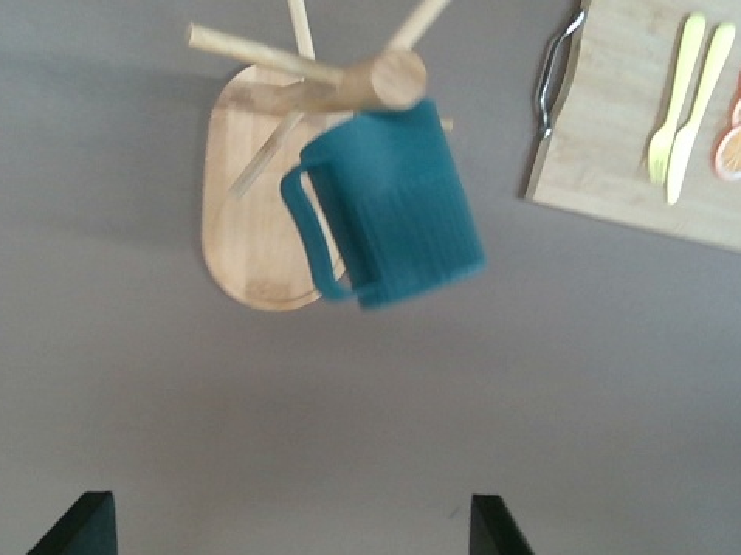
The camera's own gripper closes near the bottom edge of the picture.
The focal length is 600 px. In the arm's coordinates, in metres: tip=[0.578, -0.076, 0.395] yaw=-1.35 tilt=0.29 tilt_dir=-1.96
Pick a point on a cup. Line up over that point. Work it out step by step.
Cup: pixel (396, 203)
Where the gripper would land: (210, 267)
Error right in the picture ≈ 0.083 m
Error up in the picture ≈ 0.073 m
Picture right, in the arm's axes = (cos(yaw), sin(yaw)) = (cos(-1.35), sin(-1.35)) = (0.219, -0.976)
Picture up, in the arm's axes = (-sin(yaw), cos(yaw)) = (0.976, 0.219)
Move = error right × picture right + error up × picture up = 0.083 × (0.219, -0.976) + 0.073 × (0.976, 0.219) = (0.089, -0.065) m
New position = tip + move = (0.578, -0.076) + (0.089, -0.065) = (0.667, -0.141) m
Distance to move = √(0.089² + (-0.065)²) = 0.110 m
Lined up already (within 0.02 m)? 0.110 ≥ 0.02, so no
